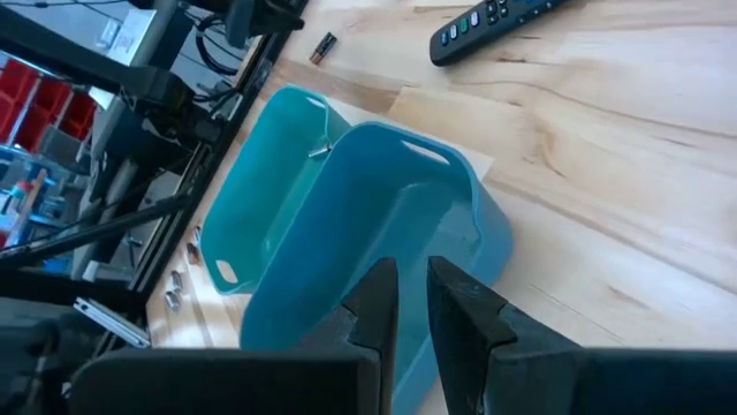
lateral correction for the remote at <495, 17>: right
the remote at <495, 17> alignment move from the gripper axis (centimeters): 9 right, then 10 up
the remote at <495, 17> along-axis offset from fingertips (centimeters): 25
